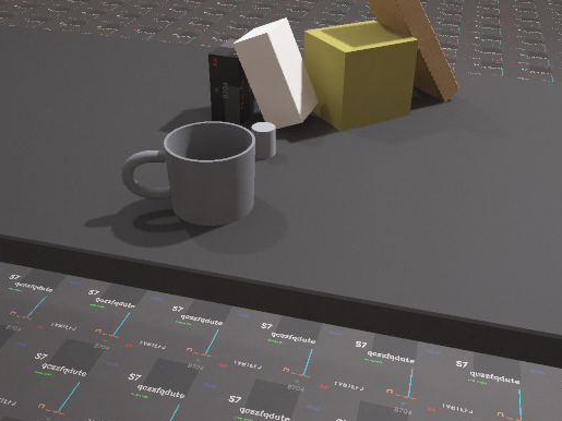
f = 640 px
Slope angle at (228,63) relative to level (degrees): 90°
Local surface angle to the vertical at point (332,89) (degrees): 0°
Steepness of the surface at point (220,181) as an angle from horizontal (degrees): 88°
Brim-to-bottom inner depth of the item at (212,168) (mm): 60 millimeters
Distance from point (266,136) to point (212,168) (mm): 133 millimeters
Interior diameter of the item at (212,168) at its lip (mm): 71 millimeters
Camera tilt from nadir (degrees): 57°
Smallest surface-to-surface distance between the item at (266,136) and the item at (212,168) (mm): 57 millimeters
